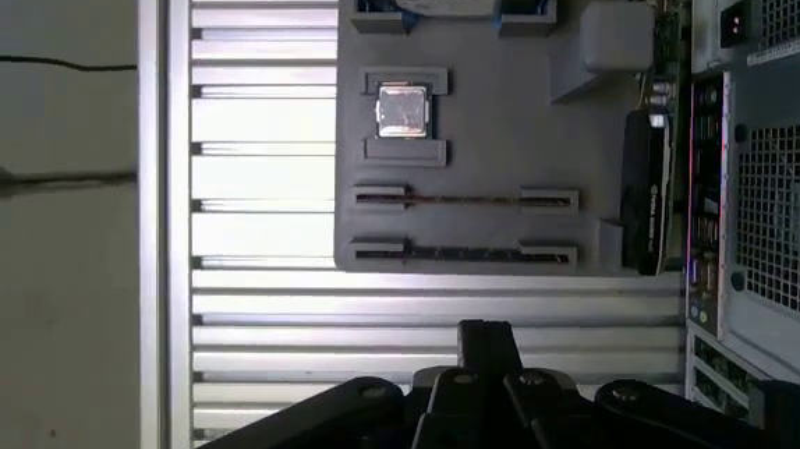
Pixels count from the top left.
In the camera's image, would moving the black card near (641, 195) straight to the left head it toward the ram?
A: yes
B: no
A
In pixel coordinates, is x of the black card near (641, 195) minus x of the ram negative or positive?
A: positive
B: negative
A
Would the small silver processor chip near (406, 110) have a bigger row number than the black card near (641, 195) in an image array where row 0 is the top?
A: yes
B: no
B
